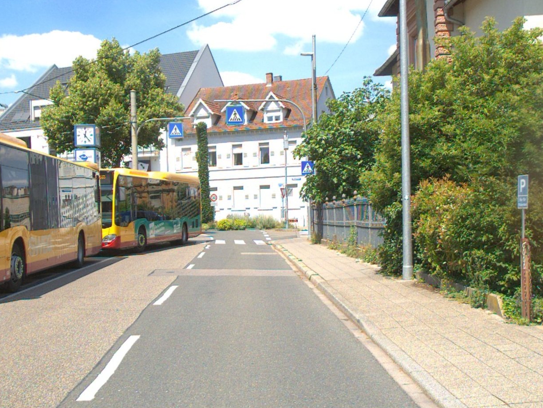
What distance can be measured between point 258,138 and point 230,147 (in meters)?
2.90

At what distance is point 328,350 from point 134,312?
4.25 metres

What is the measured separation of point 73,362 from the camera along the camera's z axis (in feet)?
24.3

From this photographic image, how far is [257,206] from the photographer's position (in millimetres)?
63854

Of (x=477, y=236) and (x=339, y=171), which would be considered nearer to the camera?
(x=477, y=236)

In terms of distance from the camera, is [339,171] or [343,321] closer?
[343,321]

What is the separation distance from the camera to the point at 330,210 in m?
26.1

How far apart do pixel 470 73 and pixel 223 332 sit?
7.73 metres

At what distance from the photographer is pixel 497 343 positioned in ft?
25.6

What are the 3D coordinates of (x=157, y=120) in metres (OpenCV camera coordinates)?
(-6.86, -4.80, 42.93)

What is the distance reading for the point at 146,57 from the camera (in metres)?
45.1

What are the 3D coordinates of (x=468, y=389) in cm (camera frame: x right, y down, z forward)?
(167, 149, 610)

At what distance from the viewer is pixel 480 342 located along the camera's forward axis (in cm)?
791

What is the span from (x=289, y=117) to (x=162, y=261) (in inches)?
1670

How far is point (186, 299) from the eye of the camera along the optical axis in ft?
41.4

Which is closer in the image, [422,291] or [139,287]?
[422,291]

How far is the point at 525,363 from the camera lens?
6.87 meters

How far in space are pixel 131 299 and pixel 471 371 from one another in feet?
24.3

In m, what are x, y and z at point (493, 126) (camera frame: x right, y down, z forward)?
(4.06, -1.35, 13.26)

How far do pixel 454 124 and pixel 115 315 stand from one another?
283 inches

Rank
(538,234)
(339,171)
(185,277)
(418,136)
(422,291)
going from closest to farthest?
(538,234)
(422,291)
(418,136)
(185,277)
(339,171)

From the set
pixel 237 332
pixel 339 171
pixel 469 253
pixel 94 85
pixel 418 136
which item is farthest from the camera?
pixel 94 85

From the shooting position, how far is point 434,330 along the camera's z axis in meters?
8.94
